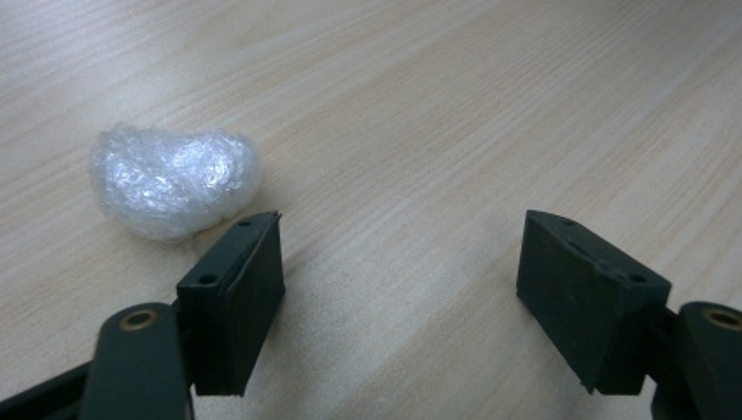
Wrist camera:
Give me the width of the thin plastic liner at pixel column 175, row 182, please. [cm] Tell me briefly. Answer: Roughly 3.0 centimetres.
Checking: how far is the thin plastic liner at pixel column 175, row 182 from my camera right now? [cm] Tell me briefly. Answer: 10.1 centimetres, roughly.
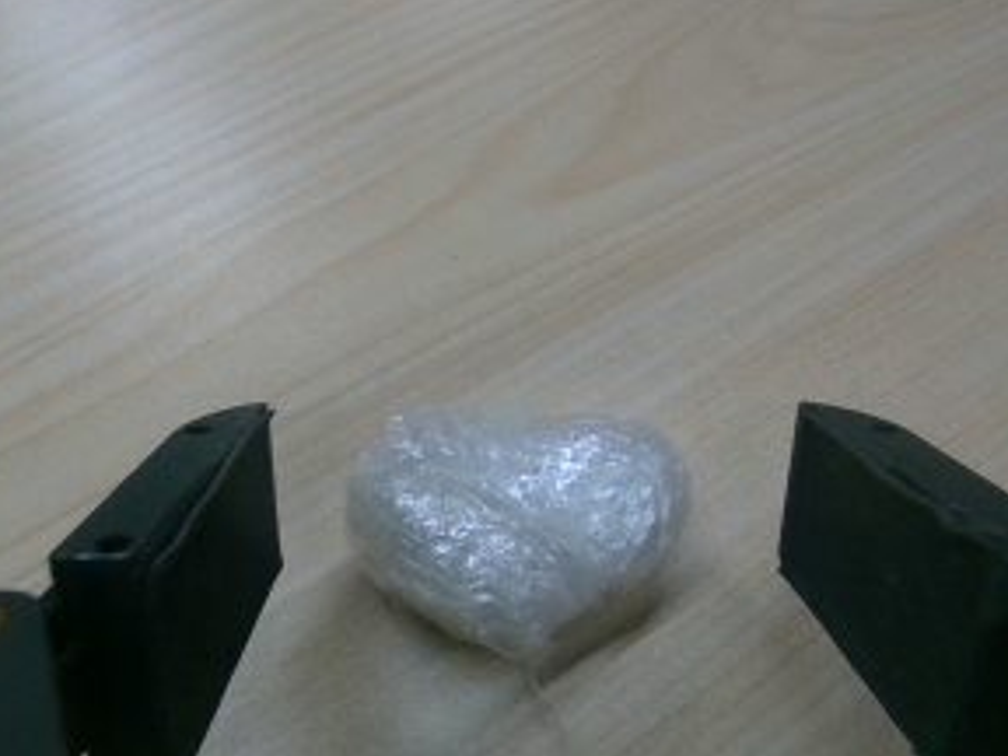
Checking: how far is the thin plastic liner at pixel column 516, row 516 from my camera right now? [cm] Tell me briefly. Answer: 10.2 centimetres, roughly.
